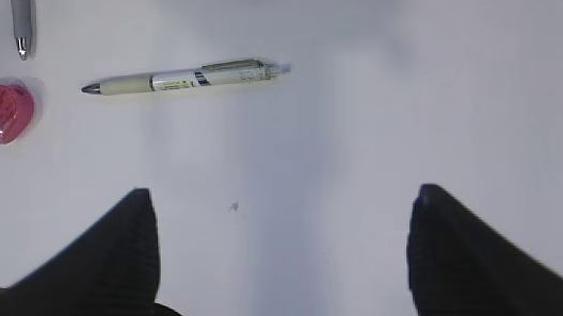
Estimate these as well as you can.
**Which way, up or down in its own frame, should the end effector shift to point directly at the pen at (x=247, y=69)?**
Down.

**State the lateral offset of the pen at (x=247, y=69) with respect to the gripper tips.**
Left 18mm.

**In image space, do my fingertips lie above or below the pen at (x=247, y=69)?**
Below.

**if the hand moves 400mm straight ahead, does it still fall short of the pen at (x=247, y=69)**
No.

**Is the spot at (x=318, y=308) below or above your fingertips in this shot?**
Below.

